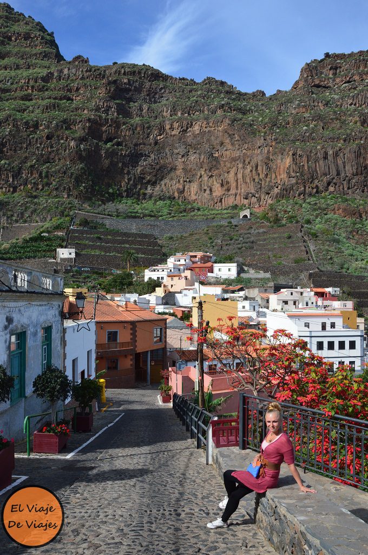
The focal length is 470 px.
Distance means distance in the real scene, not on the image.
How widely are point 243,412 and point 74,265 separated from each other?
68.3m

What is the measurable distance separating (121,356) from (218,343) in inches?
519

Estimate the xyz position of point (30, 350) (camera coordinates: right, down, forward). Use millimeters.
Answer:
(-3178, 1508, 9820)

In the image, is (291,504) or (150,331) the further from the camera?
(150,331)

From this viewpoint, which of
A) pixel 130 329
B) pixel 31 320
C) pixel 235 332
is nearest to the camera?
pixel 31 320

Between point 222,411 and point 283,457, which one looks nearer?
point 283,457

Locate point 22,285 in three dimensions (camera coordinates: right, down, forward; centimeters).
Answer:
(-322, 17, 945)

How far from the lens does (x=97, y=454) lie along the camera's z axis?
8375 millimetres

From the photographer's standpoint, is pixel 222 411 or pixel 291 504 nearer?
pixel 291 504

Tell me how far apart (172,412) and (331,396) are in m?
12.0

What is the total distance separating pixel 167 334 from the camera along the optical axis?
3631 cm

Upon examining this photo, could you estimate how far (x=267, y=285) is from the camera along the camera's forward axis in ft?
205

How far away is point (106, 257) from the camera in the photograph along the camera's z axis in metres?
77.4

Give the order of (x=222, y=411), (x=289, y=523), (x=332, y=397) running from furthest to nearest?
(x=222, y=411) > (x=332, y=397) > (x=289, y=523)

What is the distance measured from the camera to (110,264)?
252ft

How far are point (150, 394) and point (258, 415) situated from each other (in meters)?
20.8

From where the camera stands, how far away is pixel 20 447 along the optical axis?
8.80 m

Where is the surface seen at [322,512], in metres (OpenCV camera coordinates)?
(1.16, 1.97, 3.96)

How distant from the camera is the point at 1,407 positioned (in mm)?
8219

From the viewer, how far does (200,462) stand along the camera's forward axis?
302 inches

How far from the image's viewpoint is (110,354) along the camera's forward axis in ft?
92.0

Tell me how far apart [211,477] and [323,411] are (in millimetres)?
2142

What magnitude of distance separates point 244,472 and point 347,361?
3156 cm
